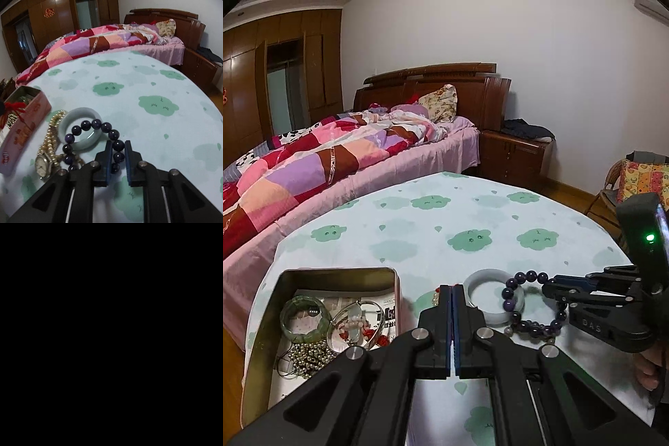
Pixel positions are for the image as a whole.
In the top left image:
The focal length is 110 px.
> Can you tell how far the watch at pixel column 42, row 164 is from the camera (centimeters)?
~10.6 centimeters
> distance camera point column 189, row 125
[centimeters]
~13.0 centimeters
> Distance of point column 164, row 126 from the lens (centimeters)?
~13.9 centimeters
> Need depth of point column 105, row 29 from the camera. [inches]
~38.2 inches
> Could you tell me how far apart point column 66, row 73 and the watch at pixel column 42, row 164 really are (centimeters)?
~26.7 centimeters
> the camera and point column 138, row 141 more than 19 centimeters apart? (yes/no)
No
